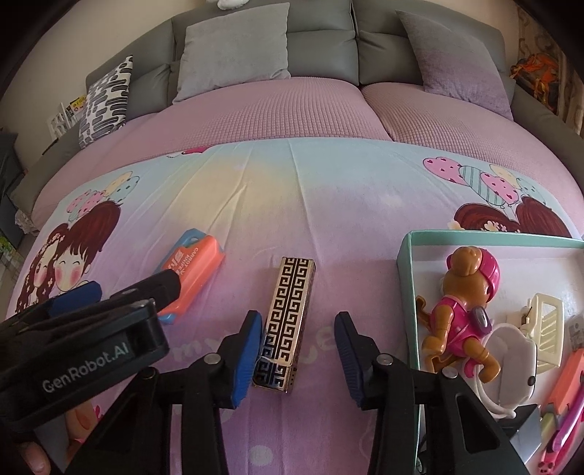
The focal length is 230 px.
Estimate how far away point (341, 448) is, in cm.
8.5
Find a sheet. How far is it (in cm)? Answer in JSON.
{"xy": [329, 205], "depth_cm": 17.7}
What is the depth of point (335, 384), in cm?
10.6
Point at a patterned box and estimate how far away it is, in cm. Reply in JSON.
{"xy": [288, 322], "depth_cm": 11.8}
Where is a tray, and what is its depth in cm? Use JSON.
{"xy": [405, 263], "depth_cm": 11.9}
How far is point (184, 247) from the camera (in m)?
0.145
